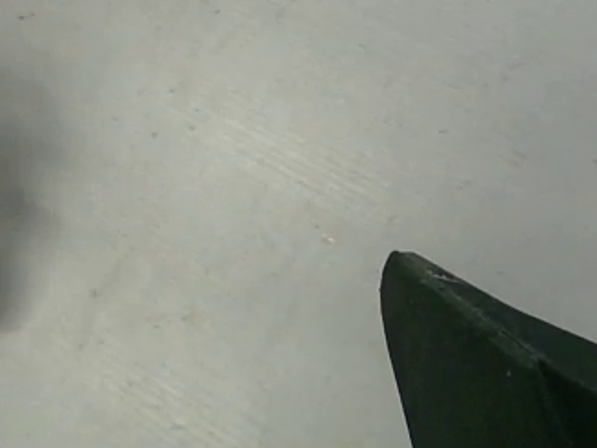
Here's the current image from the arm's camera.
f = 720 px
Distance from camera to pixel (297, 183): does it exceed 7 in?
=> yes
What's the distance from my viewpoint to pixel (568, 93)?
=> 14.3 in
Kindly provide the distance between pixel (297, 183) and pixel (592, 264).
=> 5.5 in
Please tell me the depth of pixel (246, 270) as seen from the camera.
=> 14.3 in
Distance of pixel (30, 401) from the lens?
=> 14.3 in
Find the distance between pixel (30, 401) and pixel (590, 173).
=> 11.8 in
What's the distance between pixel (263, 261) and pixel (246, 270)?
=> 0.4 in
